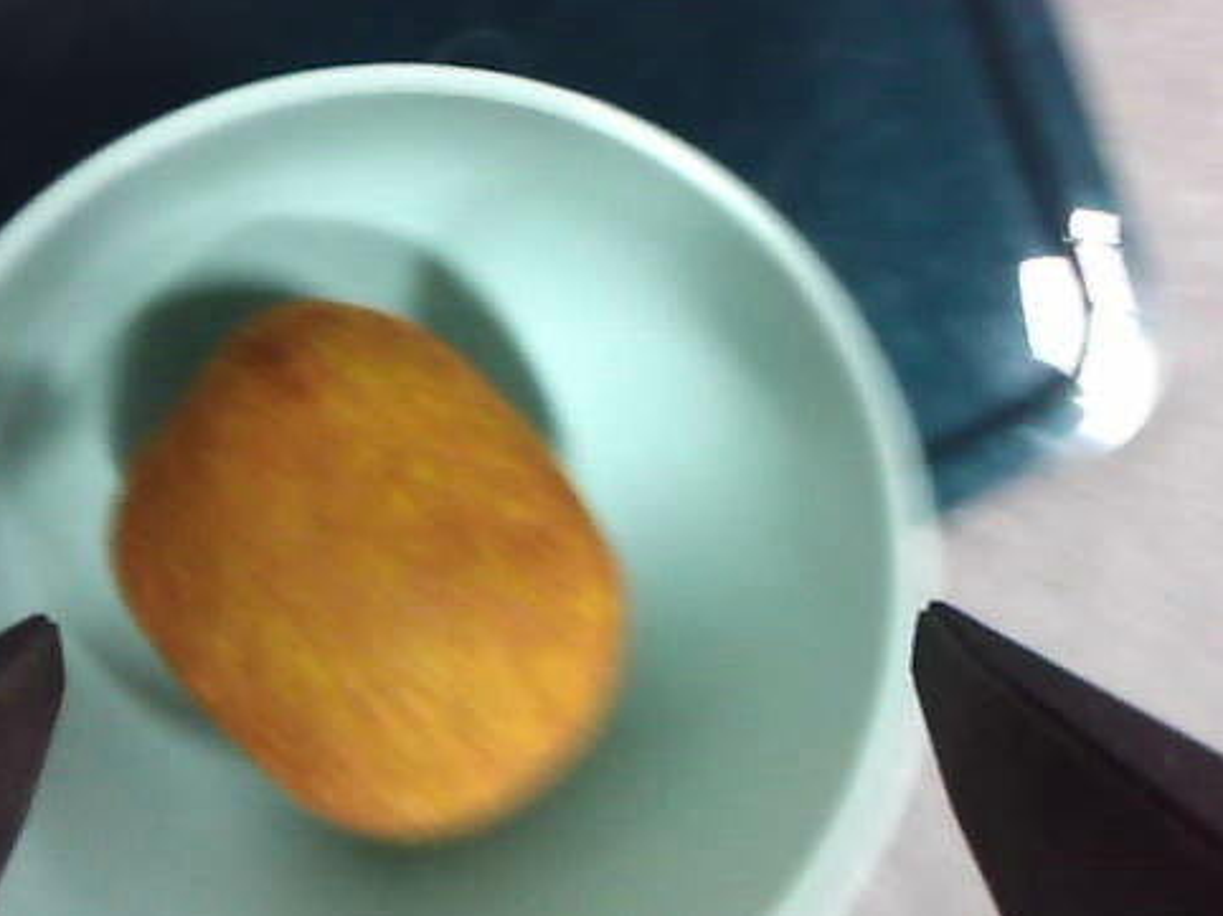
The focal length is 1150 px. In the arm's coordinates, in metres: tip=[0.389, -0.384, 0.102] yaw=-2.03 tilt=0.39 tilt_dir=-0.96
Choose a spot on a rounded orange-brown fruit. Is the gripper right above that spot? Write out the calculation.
Rounded orange-brown fruit: at (366, 567)
Spot straight below the gripper: (470, 601)
Gap right in the picture ≈ -0.012 m
Gap up in the picture ≈ 0.004 m
Picture right, in the arm's axes = (cos(yaw), sin(yaw)) = (cos(-2.03), sin(-2.03)) = (-0.443, -0.896)
Picture up, in the arm's axes = (-sin(yaw), cos(yaw)) = (0.896, -0.443)
Move = gap right × picture right + gap up × picture up = -0.012 × (-0.443, -0.896) + 0.004 × (0.896, -0.443) = (0.009, 0.009) m
Target = tip + move = (0.389, -0.384) + (0.009, 0.009) = (0.398, -0.375) m
Distance to move = √(0.009² + 0.009²) = 0.013 m
Lined up (within 0.02 m)? 0.013 < 0.02, so yes
